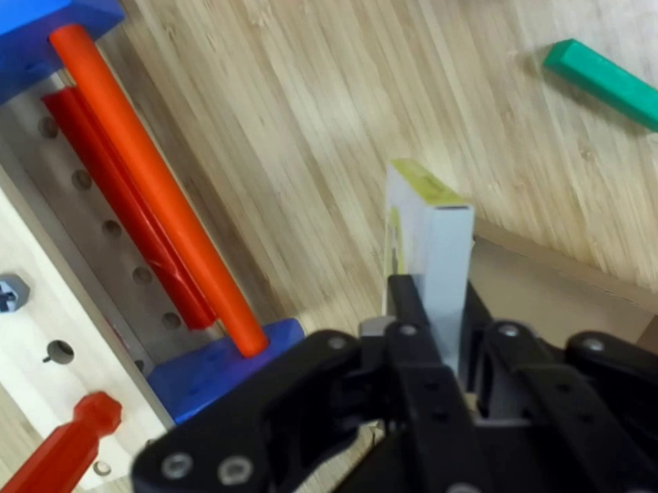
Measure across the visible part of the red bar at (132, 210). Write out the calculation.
Actual size ~ 19.1 cm
Edge pixels: (58, 91), (205, 327)
Apparent size = sqrt((205 - 58)**2 + (327 - 91)**2) = 278 px
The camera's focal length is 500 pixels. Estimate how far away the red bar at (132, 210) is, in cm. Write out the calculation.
Distance from the camera = focal length * actual size / apparent size = 500 * 19.1 / 278 = 34.4 cm
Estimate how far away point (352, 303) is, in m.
0.382
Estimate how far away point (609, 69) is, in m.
0.290
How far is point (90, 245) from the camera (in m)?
0.369
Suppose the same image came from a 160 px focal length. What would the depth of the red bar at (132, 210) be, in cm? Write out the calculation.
Distance from the camera = focal length * actual size / apparent size = 160 * 19.1 / 278 = 11.0 cm
